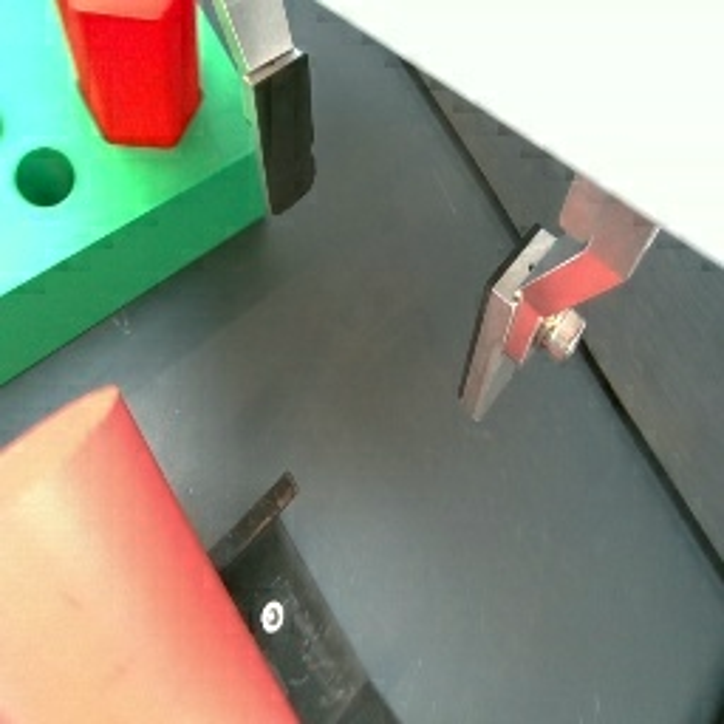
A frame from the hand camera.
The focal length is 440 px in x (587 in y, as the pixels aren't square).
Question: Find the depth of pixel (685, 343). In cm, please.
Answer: 26.4

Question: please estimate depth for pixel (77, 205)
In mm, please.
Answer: 179

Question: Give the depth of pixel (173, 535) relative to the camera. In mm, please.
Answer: 115

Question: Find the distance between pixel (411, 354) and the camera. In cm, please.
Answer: 26.0

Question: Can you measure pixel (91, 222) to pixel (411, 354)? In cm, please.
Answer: 16.7

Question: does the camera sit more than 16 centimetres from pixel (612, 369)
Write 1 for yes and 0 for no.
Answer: 1

